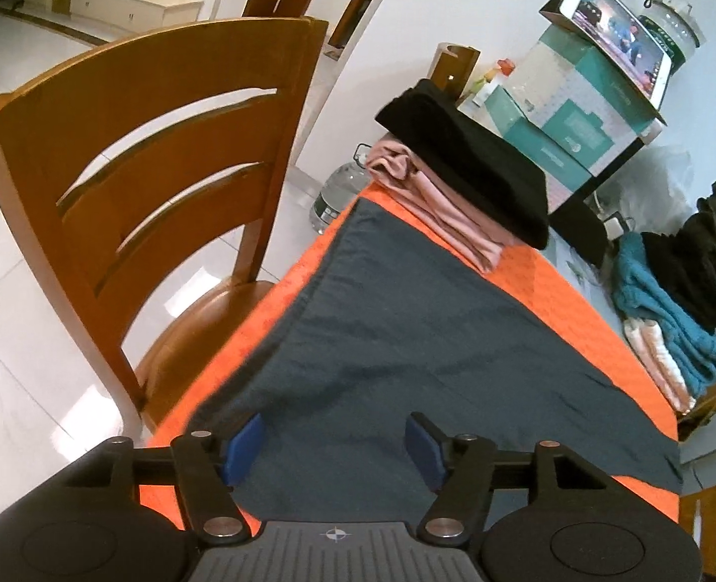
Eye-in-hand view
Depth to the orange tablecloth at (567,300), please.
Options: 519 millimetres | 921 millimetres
519 millimetres
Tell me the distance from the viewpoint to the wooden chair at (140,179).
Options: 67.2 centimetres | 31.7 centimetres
31.7 centimetres
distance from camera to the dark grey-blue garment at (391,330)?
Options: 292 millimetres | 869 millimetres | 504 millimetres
292 millimetres
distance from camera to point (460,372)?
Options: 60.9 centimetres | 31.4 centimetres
31.4 centimetres
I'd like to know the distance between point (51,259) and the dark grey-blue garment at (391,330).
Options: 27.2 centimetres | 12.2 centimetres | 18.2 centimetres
27.2 centimetres
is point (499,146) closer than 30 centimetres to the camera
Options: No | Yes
No
